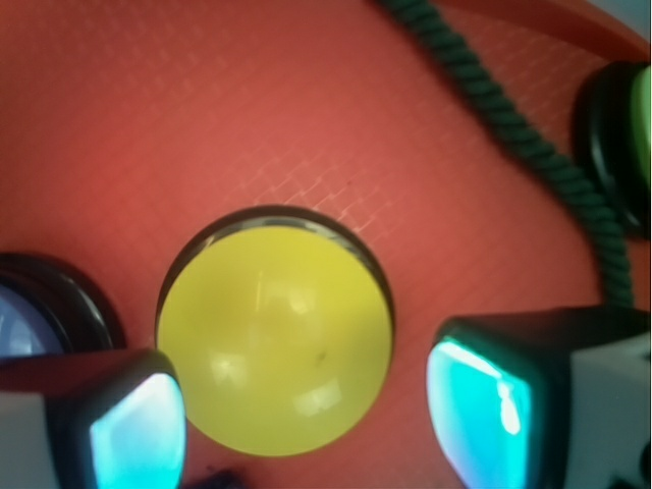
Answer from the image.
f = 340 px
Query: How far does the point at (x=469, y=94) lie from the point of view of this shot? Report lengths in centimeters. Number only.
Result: 13.1
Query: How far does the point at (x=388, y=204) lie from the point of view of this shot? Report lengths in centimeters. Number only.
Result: 13.4
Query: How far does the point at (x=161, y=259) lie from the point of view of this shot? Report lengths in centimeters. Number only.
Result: 12.9
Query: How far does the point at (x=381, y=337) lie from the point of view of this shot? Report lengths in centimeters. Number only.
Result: 10.1
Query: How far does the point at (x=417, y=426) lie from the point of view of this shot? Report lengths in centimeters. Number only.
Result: 13.6
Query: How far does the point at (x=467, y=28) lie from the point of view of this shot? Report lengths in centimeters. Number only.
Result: 13.7
